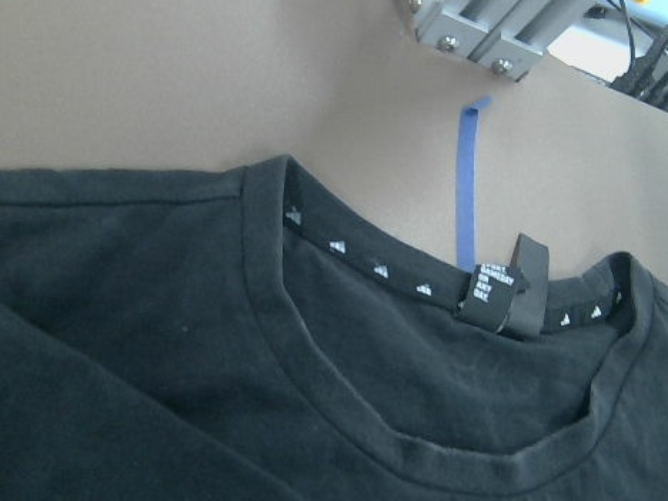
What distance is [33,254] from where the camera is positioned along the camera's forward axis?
0.21m

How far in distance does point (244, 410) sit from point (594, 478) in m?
0.15

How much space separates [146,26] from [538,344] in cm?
21.1

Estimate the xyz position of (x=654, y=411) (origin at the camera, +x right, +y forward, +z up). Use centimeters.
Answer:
(14.9, 30.2, -7.5)

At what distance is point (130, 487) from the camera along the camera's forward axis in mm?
200

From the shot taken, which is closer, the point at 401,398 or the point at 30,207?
the point at 30,207

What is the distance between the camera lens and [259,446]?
0.723ft

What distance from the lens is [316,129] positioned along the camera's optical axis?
0.948 feet

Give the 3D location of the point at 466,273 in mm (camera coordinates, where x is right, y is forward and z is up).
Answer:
(58, 288, -10)

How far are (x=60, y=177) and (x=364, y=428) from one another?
0.14 metres

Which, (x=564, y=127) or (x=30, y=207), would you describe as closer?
(x=30, y=207)

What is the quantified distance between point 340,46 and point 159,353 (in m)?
0.17

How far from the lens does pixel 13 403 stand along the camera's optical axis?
0.639 feet

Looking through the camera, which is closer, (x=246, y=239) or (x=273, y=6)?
(x=246, y=239)

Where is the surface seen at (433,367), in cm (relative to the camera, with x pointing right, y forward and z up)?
(3.9, 26.1, -4.6)

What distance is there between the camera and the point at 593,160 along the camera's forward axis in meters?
0.36

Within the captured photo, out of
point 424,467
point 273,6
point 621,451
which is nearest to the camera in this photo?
point 424,467

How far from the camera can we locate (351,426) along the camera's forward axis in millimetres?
235

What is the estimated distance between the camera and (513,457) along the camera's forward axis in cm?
25.8

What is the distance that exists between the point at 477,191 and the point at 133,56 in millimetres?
162

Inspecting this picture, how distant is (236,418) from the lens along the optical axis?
0.22 metres

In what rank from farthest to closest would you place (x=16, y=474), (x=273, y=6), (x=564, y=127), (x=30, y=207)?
(x=564, y=127), (x=273, y=6), (x=30, y=207), (x=16, y=474)

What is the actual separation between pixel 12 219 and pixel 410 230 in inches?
6.08
